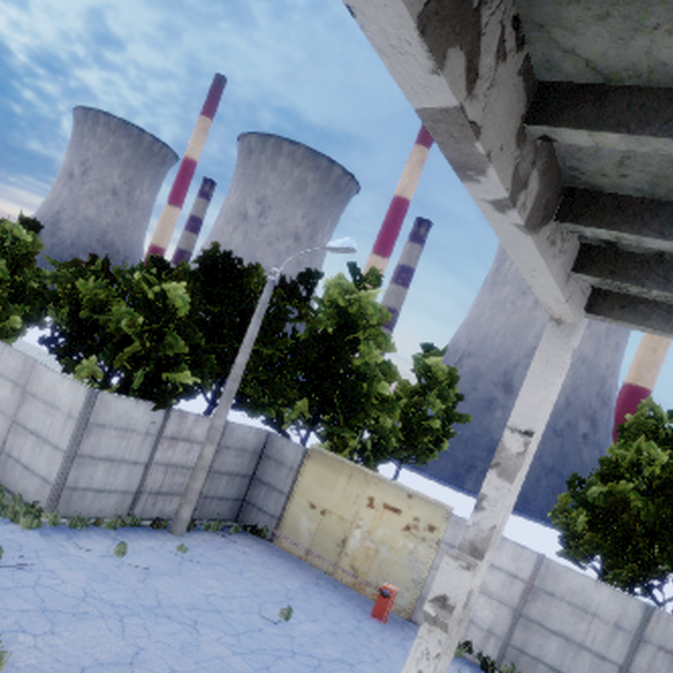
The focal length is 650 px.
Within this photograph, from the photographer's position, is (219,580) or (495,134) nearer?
(495,134)

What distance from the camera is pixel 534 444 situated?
7.10 meters

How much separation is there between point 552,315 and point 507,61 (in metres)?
3.76

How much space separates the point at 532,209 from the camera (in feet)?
15.9

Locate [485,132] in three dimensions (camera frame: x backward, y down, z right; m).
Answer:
(-3.85, -1.11, 0.82)

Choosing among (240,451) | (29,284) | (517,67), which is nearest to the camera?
(517,67)

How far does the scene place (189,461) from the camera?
68.7 feet

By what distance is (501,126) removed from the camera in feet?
13.2

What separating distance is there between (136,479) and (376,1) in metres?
18.4

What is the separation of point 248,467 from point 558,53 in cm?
2135

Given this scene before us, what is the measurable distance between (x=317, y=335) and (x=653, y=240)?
21256mm

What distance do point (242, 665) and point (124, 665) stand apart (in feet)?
8.88

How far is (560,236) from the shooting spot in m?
5.61

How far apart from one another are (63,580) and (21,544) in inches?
72.7

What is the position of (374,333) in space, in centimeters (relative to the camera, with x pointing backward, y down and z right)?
(-2874, 4, 157)

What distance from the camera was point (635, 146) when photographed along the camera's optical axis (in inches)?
159

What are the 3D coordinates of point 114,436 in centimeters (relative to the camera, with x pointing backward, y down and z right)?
(-1802, 294, -637)

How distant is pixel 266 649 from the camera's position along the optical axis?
13.9 meters

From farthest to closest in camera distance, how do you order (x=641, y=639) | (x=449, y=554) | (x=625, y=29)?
(x=641, y=639), (x=449, y=554), (x=625, y=29)

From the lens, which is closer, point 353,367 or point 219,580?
point 219,580

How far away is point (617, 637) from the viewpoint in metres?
17.3

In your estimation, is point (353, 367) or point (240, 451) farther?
point (353, 367)

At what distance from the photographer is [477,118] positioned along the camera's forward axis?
146 inches
